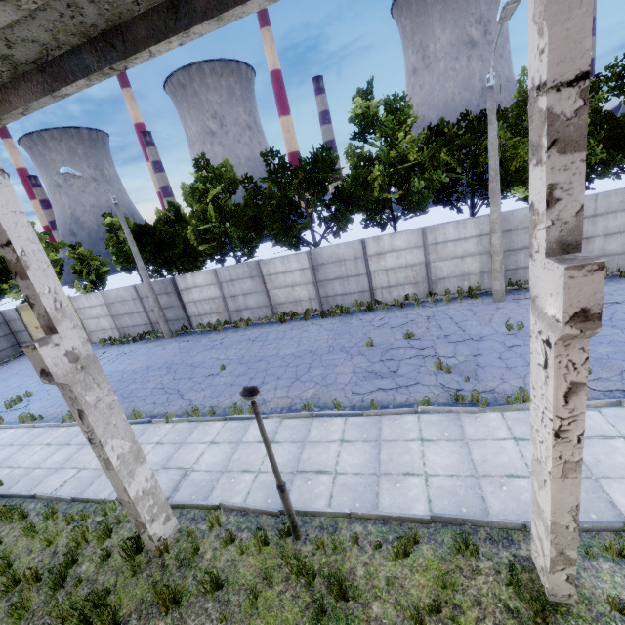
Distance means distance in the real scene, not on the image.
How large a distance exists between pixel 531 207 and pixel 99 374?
270 inches

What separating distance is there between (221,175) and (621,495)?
22.2 meters

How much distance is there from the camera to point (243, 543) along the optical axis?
20.3 feet

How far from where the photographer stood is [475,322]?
1279 cm

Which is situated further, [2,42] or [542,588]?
[542,588]

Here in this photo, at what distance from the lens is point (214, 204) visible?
21922 mm

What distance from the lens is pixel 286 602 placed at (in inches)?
200

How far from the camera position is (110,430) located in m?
5.63

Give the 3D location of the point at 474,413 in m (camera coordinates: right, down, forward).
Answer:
(4.14, 2.59, 8.00)

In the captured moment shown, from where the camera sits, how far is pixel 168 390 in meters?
13.3

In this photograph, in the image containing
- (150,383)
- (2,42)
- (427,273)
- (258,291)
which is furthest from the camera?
(258,291)

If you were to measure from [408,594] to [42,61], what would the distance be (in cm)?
855

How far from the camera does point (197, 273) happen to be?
1936 centimetres

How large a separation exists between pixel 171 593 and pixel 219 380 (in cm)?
807

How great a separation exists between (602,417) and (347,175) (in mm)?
17085

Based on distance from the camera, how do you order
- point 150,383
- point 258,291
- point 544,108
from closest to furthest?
point 544,108 < point 150,383 < point 258,291

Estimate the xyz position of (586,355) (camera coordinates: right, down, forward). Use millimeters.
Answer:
(2736, 434, 3121)

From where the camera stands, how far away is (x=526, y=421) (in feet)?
24.5

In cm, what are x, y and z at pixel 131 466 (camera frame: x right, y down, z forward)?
(-344, 292, 593)

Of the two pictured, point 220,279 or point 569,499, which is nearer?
point 569,499

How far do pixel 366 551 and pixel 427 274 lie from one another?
13.4 m

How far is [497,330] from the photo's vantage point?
11.8 meters
